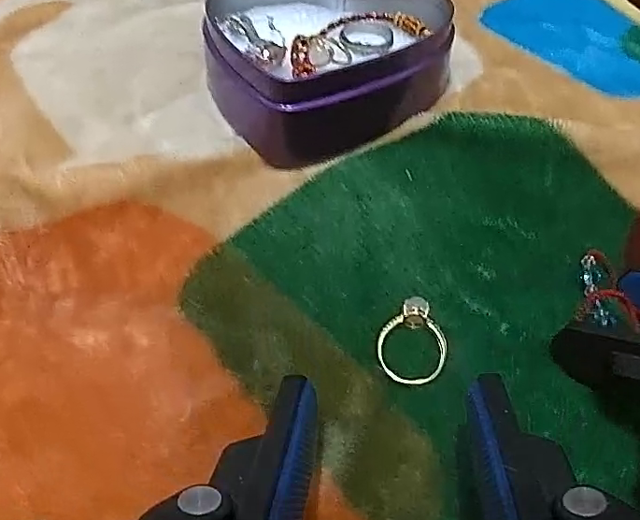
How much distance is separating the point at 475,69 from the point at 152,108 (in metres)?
0.136

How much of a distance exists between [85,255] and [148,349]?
0.053m

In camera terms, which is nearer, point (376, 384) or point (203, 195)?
point (376, 384)

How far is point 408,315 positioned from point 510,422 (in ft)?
0.208

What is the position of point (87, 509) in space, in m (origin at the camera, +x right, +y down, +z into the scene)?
(-0.048, 0.049, 0.101)

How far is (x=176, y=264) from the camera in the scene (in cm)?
16.9

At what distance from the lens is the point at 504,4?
268mm

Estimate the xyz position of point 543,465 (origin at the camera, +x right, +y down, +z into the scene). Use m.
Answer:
(0.037, 0.035, 0.087)

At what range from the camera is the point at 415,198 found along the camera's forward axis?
0.614 feet

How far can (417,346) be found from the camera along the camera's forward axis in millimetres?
157

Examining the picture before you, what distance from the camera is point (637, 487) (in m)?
0.129

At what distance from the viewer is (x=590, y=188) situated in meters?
0.189

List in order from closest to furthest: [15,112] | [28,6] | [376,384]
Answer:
1. [376,384]
2. [15,112]
3. [28,6]

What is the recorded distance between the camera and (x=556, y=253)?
0.175m

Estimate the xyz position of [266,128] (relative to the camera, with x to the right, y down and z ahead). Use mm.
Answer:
(-18, -43, 186)

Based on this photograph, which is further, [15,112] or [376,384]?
[15,112]

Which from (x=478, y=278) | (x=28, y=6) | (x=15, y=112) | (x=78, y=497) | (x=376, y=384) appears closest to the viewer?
(x=78, y=497)

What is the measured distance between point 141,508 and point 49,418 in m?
0.028

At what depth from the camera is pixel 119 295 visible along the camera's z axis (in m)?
0.158

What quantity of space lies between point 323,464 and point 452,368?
0.151ft

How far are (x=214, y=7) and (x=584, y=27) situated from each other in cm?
19.0

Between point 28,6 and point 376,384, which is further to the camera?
point 28,6

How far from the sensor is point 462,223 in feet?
0.595
